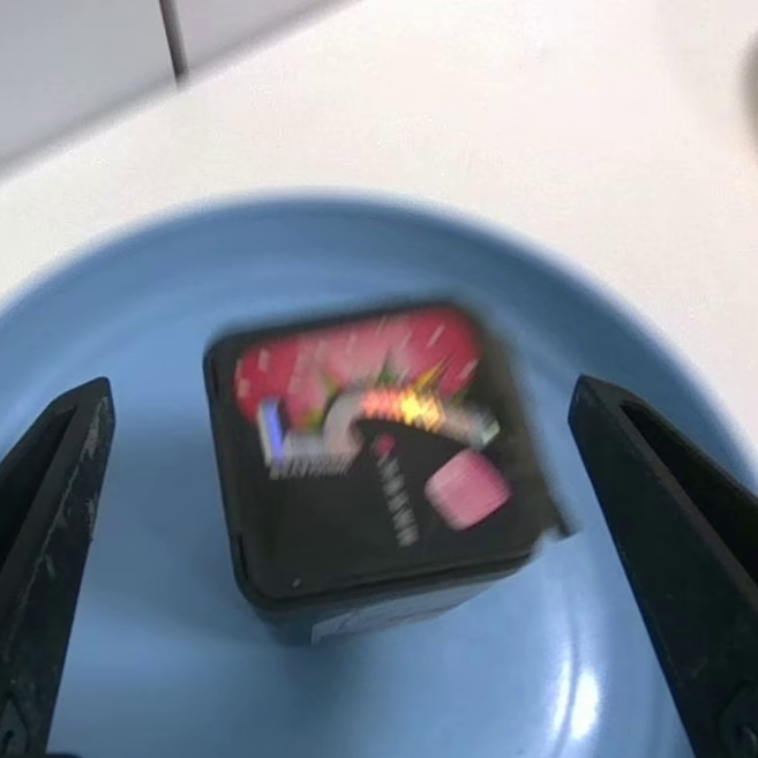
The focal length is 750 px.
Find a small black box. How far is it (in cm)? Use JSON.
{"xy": [390, 509], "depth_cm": 11.8}
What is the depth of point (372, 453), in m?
0.121
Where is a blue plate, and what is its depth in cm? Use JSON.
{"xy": [487, 711], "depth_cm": 17.0}
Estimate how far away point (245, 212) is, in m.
0.206
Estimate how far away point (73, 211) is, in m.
0.225
